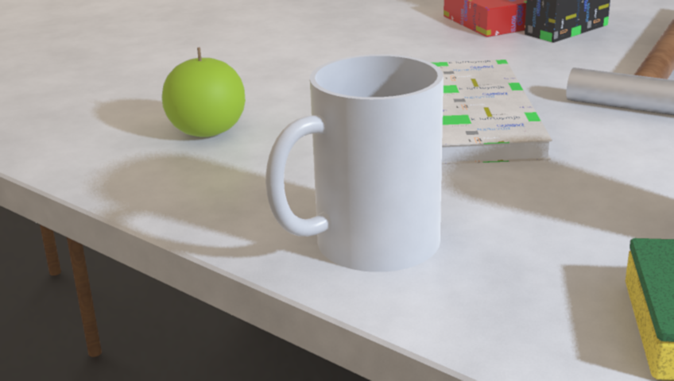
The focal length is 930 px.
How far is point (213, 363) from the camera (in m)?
1.953
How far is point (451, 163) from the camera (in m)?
0.662
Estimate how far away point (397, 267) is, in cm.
53.5
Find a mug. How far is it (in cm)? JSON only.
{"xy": [369, 162], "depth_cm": 50.4}
